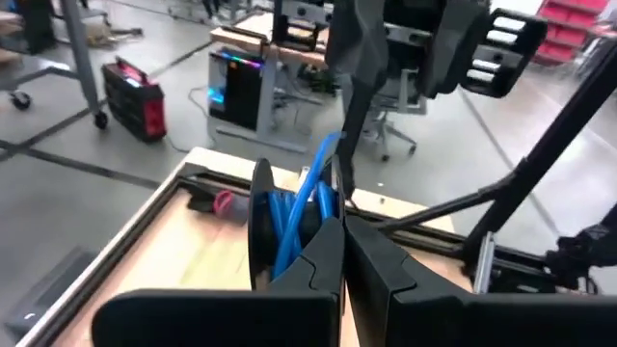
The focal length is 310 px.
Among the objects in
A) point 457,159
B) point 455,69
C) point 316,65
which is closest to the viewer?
point 455,69

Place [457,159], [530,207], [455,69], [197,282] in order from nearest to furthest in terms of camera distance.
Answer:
[455,69], [197,282], [530,207], [457,159]

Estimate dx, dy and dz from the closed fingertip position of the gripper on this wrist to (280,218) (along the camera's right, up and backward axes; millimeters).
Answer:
(-22, 2, -15)

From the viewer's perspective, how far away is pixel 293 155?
2410 mm

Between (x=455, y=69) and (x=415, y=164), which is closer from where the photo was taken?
(x=455, y=69)

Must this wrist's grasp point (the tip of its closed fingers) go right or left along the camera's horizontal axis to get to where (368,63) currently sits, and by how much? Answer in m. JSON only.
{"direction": "right", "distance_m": 0.023}

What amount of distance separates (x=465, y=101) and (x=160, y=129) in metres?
3.844

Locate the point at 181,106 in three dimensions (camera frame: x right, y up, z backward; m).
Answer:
(-1.103, 0.596, -2.666)

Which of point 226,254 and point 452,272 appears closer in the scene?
point 226,254

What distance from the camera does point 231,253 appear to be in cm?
64.5

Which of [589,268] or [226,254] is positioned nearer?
[226,254]

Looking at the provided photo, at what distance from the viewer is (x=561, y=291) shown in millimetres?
755

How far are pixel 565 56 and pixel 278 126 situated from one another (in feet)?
16.110

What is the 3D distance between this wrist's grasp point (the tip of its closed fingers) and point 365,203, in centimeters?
75.8

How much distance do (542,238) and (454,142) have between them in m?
1.254

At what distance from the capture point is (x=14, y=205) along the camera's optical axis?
5.065ft

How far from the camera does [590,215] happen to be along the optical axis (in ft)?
8.391

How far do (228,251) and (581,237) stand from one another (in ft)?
2.584

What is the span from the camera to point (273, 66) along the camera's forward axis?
2092 mm

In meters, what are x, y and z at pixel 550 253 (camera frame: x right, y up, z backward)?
(0.616, -0.197, -0.791)

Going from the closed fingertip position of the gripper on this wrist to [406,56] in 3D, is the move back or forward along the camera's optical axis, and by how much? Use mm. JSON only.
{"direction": "forward", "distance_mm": 130}

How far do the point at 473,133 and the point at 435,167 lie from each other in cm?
112.8

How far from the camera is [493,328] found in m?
0.035

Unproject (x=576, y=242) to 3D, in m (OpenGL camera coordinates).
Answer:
(0.616, -0.153, -0.713)

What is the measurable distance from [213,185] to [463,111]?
3.931 meters

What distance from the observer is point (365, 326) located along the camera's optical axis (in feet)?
0.253

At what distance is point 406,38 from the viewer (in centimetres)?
22.3
